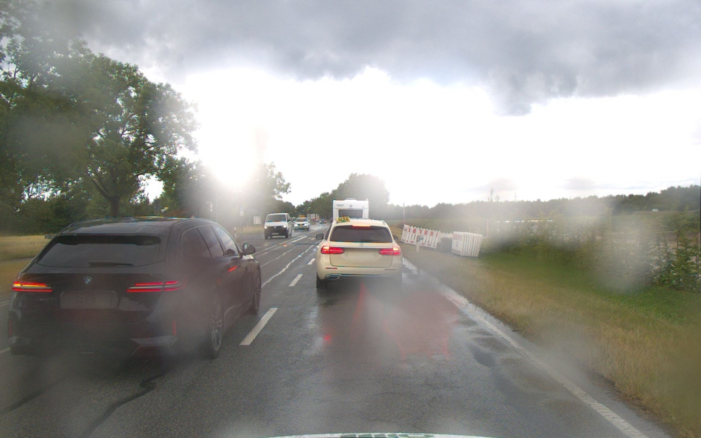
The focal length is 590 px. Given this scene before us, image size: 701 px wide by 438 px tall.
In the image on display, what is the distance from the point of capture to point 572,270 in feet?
60.5

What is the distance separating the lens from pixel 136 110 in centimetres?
4130

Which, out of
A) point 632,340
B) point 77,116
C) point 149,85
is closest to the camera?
point 632,340

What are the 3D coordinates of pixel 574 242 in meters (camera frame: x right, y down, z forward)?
(7.10, 0.83, 19.21)

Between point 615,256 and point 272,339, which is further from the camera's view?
point 615,256

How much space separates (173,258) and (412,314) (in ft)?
17.9

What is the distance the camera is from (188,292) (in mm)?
5054

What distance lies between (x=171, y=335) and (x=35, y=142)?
24.2 metres

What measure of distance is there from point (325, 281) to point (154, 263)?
23.5ft

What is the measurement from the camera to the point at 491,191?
1614 inches

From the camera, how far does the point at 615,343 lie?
6.68m

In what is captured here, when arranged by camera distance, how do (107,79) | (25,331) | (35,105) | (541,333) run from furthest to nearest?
1. (107,79)
2. (35,105)
3. (541,333)
4. (25,331)

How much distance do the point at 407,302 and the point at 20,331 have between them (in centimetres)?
730

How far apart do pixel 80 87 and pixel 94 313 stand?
1119 inches

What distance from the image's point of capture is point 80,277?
4.85 metres

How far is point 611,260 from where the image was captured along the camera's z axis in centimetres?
1673

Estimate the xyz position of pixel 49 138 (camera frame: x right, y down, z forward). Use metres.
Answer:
(-12.68, -3.02, 24.36)

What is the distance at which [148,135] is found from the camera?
39216mm

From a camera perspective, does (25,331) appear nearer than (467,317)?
Yes

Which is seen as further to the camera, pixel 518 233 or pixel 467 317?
pixel 518 233

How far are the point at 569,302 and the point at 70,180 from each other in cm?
2718

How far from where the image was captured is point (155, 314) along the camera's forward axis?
16.0 ft

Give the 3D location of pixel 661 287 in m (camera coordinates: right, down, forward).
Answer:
(6.94, 1.56, 13.42)
